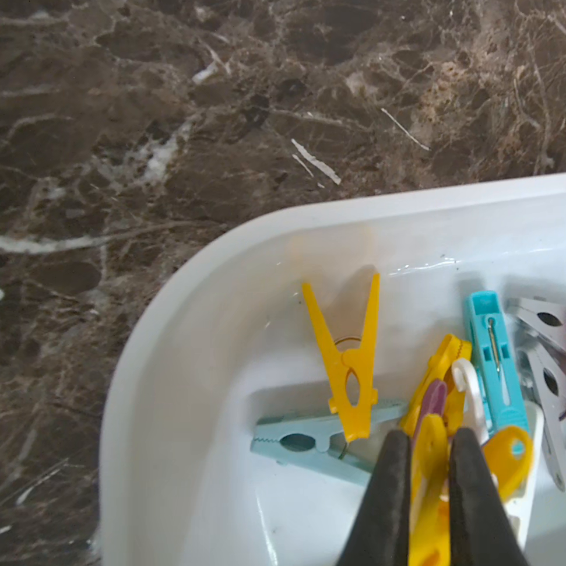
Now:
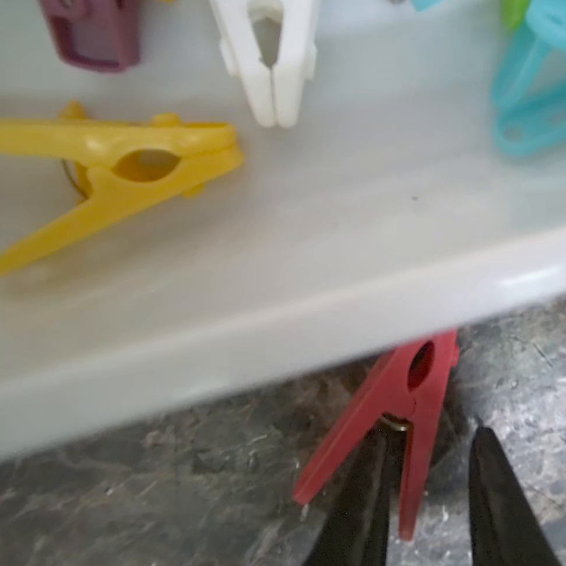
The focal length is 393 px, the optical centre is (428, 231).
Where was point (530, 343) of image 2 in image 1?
out of view
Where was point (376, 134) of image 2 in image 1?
[544, 558]
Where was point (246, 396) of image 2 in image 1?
out of view
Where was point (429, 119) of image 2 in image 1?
out of view
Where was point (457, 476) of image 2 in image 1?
out of view
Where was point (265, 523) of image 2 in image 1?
out of view
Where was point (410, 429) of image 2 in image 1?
out of view
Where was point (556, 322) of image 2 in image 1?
out of view
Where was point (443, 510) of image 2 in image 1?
out of view
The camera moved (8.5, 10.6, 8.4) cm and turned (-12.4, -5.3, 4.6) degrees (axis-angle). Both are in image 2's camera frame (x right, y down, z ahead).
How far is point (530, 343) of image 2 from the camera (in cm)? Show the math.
In image 1: out of view, so can't triangulate
Estimated depth ≈ 10.6 cm
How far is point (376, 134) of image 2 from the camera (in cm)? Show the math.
In image 1: (544, 558)
Lens distortion: small, but non-square pixels can throw off triangulation
Estimated depth ≈ 9.4 cm
